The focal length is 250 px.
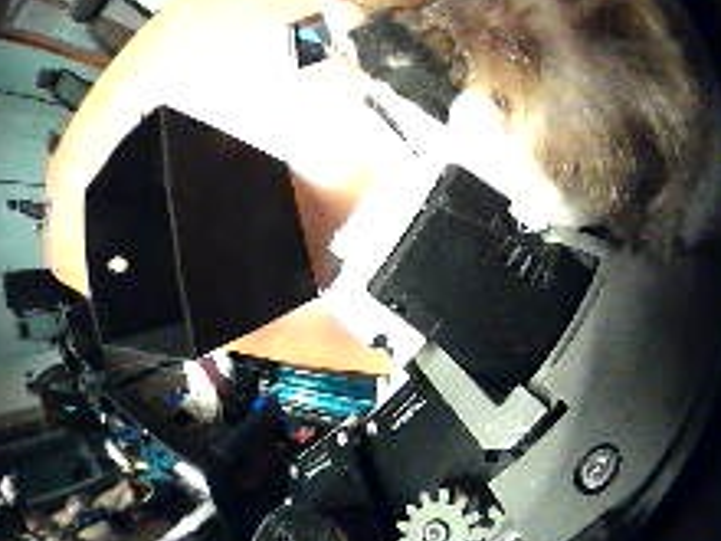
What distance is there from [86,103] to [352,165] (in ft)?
6.307

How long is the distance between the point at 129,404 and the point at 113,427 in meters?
0.153

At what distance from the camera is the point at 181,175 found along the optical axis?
18.3 centimetres

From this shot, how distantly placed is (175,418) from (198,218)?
163.4cm

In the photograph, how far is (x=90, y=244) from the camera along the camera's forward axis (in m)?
0.245

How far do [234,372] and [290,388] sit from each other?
79.6 cm

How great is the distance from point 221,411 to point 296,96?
1.477 metres

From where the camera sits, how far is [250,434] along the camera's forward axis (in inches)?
26.71

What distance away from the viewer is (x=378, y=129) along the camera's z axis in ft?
1.274

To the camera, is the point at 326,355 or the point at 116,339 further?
the point at 326,355

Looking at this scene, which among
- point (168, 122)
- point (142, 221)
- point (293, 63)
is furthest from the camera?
point (293, 63)

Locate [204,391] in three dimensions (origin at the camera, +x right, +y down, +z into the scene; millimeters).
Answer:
(-792, 702, 1112)

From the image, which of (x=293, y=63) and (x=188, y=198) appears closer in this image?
(x=188, y=198)

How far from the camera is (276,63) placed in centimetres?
40.5

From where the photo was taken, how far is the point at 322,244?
1.435 feet

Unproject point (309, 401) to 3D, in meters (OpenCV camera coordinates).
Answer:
(-0.100, 0.303, 0.532)

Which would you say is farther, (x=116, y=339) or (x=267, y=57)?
(x=267, y=57)

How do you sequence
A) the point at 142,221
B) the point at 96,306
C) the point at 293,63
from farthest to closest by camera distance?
1. the point at 293,63
2. the point at 142,221
3. the point at 96,306

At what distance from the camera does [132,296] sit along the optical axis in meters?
0.315

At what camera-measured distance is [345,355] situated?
453 mm

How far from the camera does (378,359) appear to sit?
17.35 inches

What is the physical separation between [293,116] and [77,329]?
462.1cm

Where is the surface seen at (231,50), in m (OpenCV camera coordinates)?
(-0.302, -0.574, 0.422)
